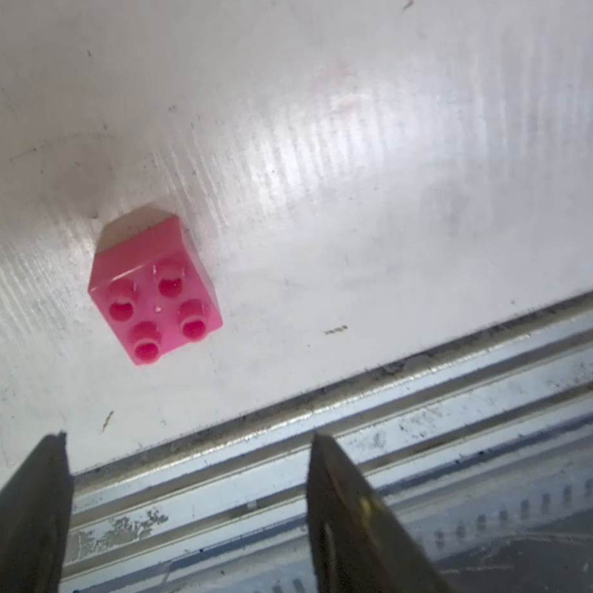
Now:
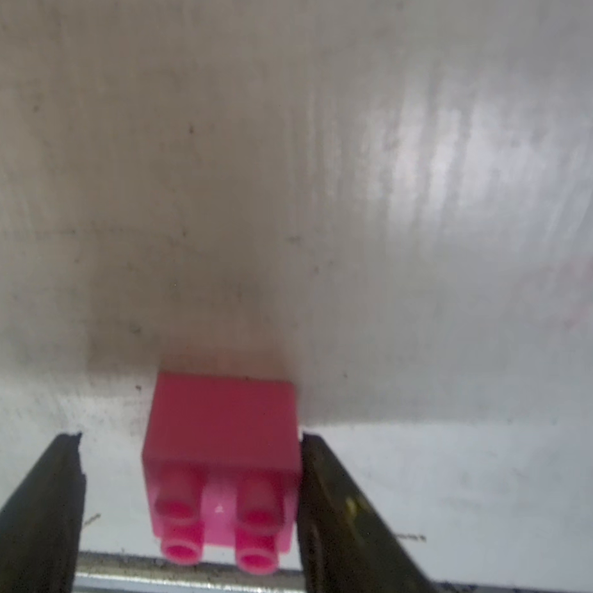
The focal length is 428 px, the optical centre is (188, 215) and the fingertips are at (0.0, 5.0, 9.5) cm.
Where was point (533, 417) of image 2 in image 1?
[363, 190]
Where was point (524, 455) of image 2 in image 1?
[372, 223]
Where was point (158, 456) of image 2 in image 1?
[103, 284]
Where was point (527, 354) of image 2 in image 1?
[337, 142]
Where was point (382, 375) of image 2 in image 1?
[261, 192]
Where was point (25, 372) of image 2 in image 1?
[25, 284]
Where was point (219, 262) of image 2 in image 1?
[132, 140]
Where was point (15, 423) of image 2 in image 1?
[26, 340]
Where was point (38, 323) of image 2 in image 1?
[25, 235]
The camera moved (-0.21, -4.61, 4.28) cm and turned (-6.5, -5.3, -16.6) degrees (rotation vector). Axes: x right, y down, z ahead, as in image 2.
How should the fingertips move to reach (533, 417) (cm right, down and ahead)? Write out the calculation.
Match in image 1: (363, 190)
Lens distortion: small
With the camera's turn undone = (363, 190) rotated by (6.5, 5.3, 16.6) degrees = (419, 199)
Shift in y = 199 - 417 = -218 px
Pixels from centre = 199 - 215 = -16 px
Depth = (focal length * move down - pixels from centre * move ahead) / shift = (428 * (-4.61) - (-16) * 4.28) / (-218) = (-1973.08 - (-68.48)) / (-218) = -1904.6 / (-218) = 8.7 cm
Right of the camera ~ 7.1 cm
Down from the camera ~ 3.9 cm
From the fingertips = (right, down, depth) - fingertips = (7.1, 3.9, 8.7) - (0.0, 5.0, 9.5) = (7.1, -1.1, -0.8) cm
If I closed now, would that point be between the fingertips? no
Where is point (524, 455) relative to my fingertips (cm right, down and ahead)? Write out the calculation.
Match in image 1: (372, 223)
Lens distortion: small
With the camera's turn undone = (372, 223) rotated by (6.5, 5.3, 16.6) degrees = (416, 235)
Shift in y = 235 - 455 = -220 px
Pixels from centre = 235 - 215 = 20 px
Depth = (focal length * move down - pixels from centre * move ahead) / shift = (428 * (-4.61) - 20 * 4.28) / (-220) = (-1973.08 - 85.6) / (-220) = -2058.68 / (-220) = 9.4 cm
Right of the camera ~ 7.4 cm
Down from the camera ~ 4.9 cm
From the fingertips = (right, down, depth) - fingertips = (7.4, 4.9, 9.4) - (0.0, 5.0, 9.5) = (7.4, -0.1, -0.1) cm
If I closed now, would that point be between the fingertips? no
